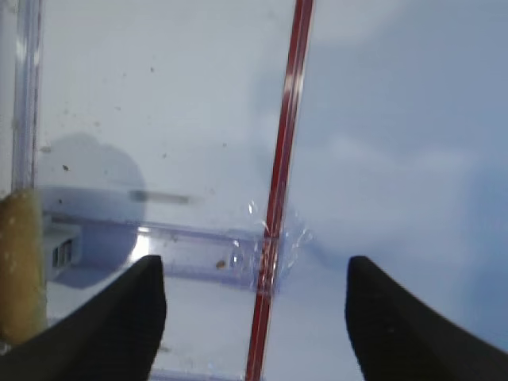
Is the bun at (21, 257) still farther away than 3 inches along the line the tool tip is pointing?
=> no
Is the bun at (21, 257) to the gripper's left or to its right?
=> left
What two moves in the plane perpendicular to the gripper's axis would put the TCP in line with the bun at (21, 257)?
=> left by 4.2 inches, then down by 1.0 inches
